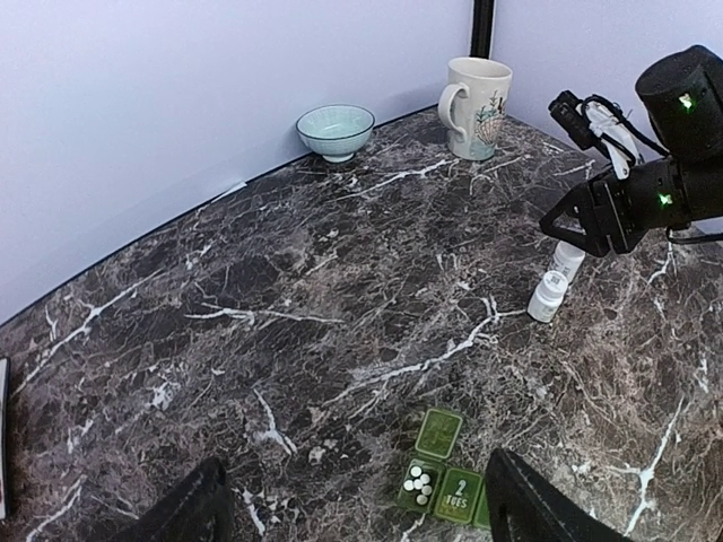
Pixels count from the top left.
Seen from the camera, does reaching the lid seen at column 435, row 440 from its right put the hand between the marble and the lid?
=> No.
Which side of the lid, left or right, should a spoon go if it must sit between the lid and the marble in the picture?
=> Left.
